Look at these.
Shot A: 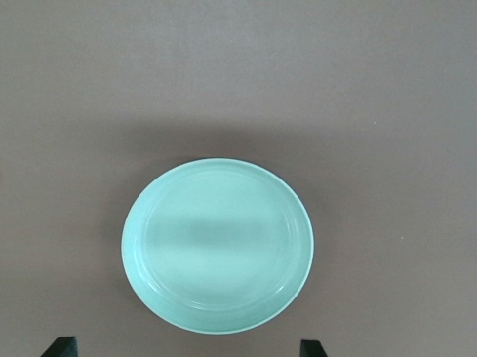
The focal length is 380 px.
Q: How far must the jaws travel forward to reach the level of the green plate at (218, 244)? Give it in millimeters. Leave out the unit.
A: 249
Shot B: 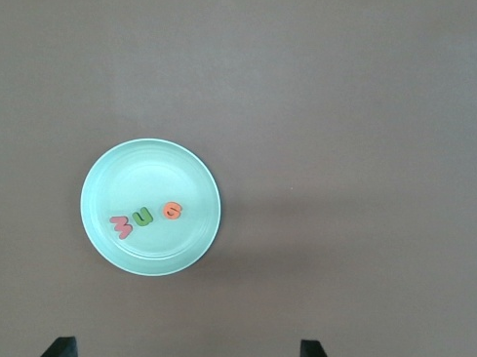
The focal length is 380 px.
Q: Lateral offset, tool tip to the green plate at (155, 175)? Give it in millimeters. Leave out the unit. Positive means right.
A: -74
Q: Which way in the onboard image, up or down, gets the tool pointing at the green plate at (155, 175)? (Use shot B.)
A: up
